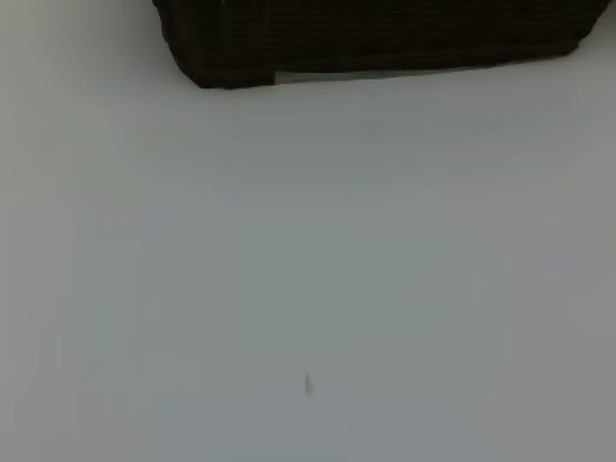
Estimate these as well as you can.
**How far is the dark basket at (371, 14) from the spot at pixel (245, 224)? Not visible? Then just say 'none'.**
They're about 13 cm apart.

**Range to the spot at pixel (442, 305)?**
Maybe 45 cm.

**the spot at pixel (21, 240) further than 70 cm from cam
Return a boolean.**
false

